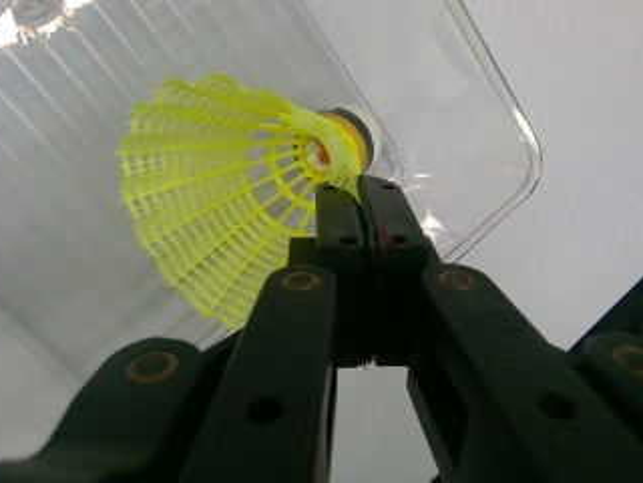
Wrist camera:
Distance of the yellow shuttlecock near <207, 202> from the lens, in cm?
The depth is 14.6 cm.
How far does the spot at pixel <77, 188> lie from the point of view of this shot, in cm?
The spot at pixel <77, 188> sits about 15.1 cm away.
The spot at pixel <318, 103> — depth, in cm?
17.1 cm, roughly.
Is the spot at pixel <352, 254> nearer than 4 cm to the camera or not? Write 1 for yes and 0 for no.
0
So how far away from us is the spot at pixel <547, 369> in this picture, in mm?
About 58 mm from the camera.
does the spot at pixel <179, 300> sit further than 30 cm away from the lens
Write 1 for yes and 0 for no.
0
